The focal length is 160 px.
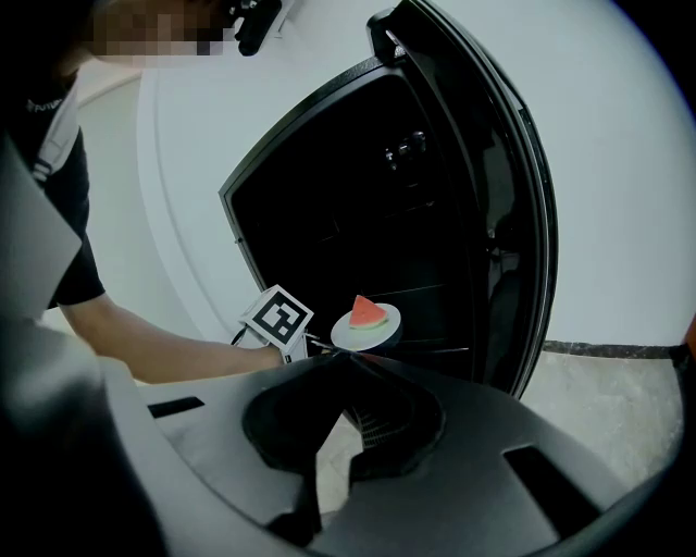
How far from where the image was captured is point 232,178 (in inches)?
8.88

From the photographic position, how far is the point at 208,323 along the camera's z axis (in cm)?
51.1

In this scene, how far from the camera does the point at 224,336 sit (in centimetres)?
54.4

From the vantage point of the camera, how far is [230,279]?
560 millimetres

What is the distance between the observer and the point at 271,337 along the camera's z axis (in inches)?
7.20

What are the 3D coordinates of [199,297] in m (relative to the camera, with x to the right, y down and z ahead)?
(-0.567, 0.085, 0.494)

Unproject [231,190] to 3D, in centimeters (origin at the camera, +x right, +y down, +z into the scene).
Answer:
(-21.1, -15.1, 23.8)

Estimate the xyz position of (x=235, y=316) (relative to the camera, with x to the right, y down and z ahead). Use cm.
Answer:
(-45.4, 16.4, 57.1)

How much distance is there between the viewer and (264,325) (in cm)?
18.6

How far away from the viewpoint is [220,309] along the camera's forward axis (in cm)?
53.8

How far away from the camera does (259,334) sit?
0.18 meters

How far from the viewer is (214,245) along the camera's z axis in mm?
522
